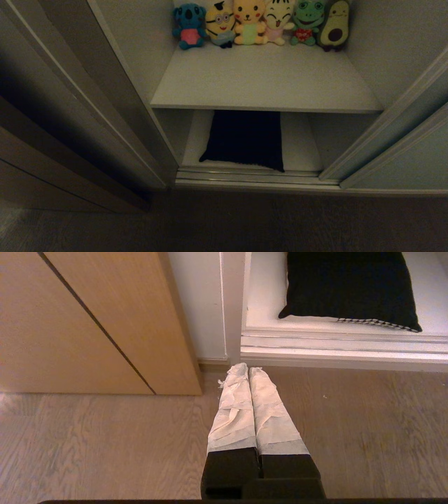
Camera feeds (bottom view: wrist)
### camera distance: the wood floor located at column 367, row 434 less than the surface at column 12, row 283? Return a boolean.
false

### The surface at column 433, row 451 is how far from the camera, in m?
0.67 meters

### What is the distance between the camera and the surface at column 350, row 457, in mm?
670 millimeters

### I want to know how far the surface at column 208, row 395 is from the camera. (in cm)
77 centimeters

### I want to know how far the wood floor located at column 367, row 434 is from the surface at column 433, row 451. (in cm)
19 centimeters

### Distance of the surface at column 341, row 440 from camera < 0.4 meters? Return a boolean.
false

